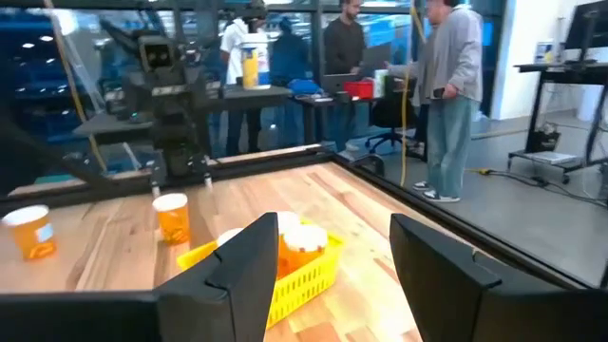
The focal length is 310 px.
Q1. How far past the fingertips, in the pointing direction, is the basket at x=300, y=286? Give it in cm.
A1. 15.2

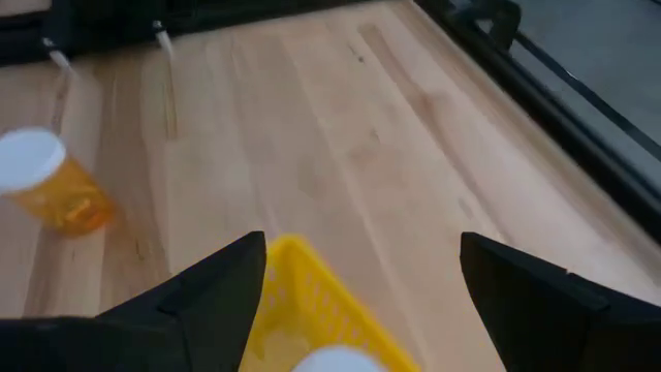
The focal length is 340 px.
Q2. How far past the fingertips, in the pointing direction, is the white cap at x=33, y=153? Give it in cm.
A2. 9.4

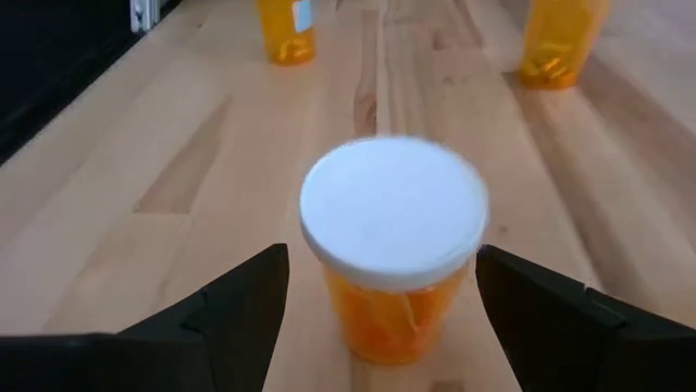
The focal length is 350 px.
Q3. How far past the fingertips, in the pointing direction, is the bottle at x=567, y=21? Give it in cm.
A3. 12.9

